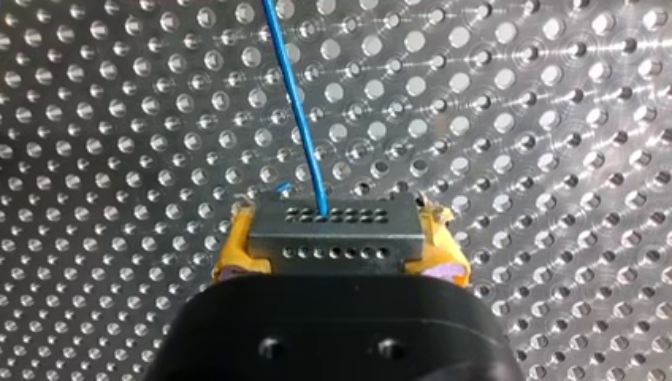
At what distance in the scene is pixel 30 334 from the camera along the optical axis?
33.1 cm

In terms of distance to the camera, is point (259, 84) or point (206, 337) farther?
point (259, 84)

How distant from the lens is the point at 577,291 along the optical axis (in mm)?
250

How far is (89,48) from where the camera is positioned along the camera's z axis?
25.6 cm

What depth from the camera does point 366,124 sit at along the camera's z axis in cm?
24.1

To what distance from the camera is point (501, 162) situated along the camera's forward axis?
9.27 inches

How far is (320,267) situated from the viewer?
121 millimetres

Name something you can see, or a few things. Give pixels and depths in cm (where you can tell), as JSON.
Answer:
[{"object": "connector", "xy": [336, 232], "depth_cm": 11.7}, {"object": "blue cable", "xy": [297, 102]}, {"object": "perforated table", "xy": [553, 119], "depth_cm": 22.4}]

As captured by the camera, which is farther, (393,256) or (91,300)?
(91,300)

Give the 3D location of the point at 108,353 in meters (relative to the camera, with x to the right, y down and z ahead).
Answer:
(-0.155, 0.101, 0.324)

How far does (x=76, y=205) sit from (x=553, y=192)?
0.269m

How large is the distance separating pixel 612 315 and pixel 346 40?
0.197 meters

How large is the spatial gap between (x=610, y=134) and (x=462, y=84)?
0.072 meters

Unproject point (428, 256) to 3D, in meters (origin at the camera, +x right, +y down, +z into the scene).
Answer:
(0.023, 0.013, 0.121)

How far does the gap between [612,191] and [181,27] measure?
0.226 m

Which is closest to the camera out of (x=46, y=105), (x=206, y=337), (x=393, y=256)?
(x=206, y=337)

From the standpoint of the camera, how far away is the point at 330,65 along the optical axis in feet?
0.769

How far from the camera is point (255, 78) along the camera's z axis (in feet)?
0.797
